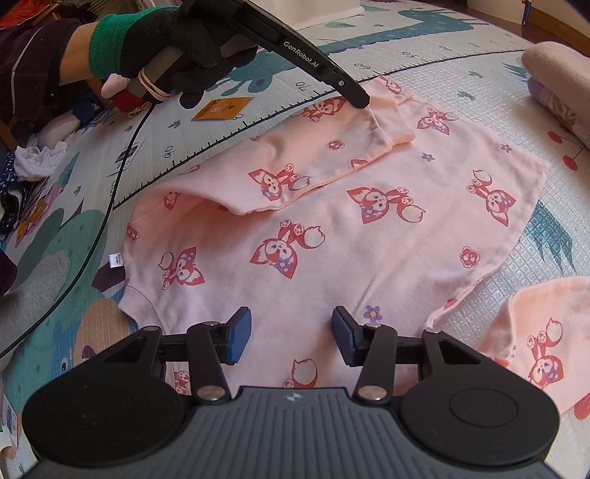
Depth check: is the spot at (364,266) in front of the spot at (474,61) from the camera's point of view?
Yes
Depth check: is the spot at (382,248) in front of the spot at (247,119) from the camera's point of view?
Yes
Depth check: is the spot at (207,373) in front of the spot at (448,249) from the camera's point of view?
Yes
